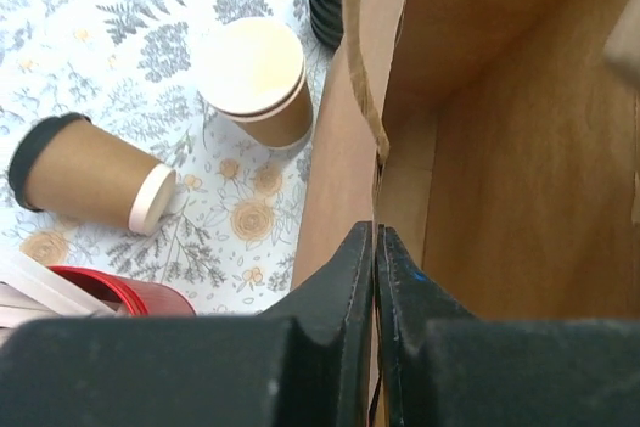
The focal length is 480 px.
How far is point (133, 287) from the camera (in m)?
0.305
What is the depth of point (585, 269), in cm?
22.6
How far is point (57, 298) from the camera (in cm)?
28.1
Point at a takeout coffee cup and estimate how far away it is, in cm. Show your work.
Pixel: (74, 170)
Edges: (71, 216), (113, 136)
Size in pixels = √((113 - 71)² + (216 - 136)²) = 90 px
True size ≈ 7.0 cm
Distance from the camera = focal length · true size / size in pixels = 480 · 7.0 / 90 = 37.3 cm
